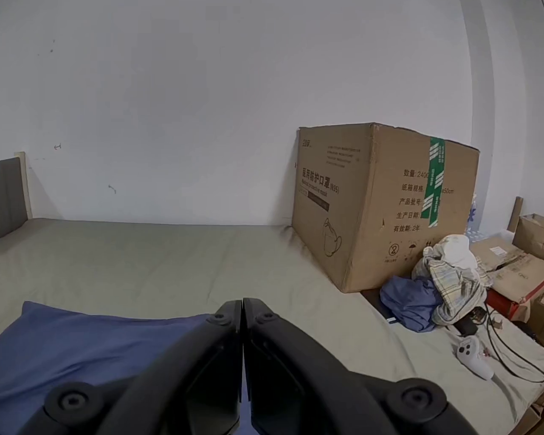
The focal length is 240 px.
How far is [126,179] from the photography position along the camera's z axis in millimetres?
1025

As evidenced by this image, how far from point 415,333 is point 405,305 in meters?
0.09

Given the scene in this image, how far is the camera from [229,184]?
115.0 centimetres

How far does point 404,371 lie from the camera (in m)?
0.41

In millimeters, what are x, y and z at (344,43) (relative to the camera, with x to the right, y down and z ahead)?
(411, -906, 1023)

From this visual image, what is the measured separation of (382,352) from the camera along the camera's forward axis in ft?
1.55

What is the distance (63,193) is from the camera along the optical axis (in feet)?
3.14

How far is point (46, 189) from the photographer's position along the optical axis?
92.1 cm

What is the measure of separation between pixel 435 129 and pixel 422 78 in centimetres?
34.2

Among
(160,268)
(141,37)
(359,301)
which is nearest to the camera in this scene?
(359,301)

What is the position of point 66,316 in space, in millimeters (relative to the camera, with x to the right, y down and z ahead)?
(-487, 258, 412)

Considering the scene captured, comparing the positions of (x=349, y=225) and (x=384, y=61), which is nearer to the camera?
(x=349, y=225)

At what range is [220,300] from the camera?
622 mm

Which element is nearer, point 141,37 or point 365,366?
point 365,366

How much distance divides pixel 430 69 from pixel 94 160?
81.24 inches

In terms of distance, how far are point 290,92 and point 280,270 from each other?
823 millimetres

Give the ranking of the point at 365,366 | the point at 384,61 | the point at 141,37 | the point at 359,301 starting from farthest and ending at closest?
the point at 384,61, the point at 141,37, the point at 359,301, the point at 365,366

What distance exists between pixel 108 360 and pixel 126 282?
0.30 meters

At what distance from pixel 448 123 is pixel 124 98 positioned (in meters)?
1.99

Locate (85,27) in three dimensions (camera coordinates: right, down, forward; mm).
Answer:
(-927, -957, 705)

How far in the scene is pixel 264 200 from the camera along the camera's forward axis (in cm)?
121.6

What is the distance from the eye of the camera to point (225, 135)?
3.510ft

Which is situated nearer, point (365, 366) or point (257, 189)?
point (365, 366)
